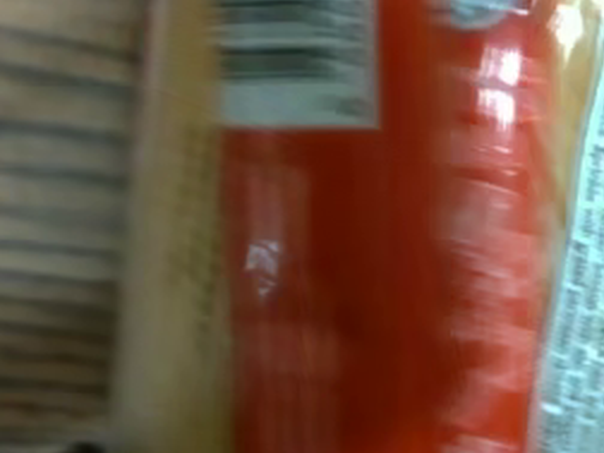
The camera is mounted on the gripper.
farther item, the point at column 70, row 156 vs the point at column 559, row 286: point at column 70, row 156
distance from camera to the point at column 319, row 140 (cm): 6.8
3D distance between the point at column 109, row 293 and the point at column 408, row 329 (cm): 6.0
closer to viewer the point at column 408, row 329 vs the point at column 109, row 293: point at column 408, row 329
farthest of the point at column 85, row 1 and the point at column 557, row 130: point at column 85, row 1
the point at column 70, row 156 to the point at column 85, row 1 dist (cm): 2.1
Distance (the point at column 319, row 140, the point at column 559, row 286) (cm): 3.1
